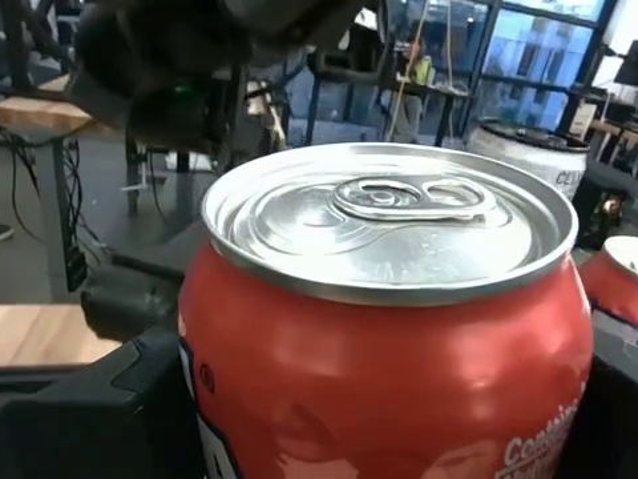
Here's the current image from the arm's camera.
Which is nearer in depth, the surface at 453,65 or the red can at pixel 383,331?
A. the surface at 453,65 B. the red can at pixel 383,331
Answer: B.
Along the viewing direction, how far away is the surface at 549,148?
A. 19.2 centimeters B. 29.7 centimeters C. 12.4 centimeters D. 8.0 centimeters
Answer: A.
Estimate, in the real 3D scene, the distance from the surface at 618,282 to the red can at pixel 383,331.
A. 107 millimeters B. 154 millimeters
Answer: B.
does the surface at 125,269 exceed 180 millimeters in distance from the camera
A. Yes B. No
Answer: A.
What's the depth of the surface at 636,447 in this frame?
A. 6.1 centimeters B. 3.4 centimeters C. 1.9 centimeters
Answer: A.
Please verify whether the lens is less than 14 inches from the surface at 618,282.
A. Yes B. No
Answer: A.
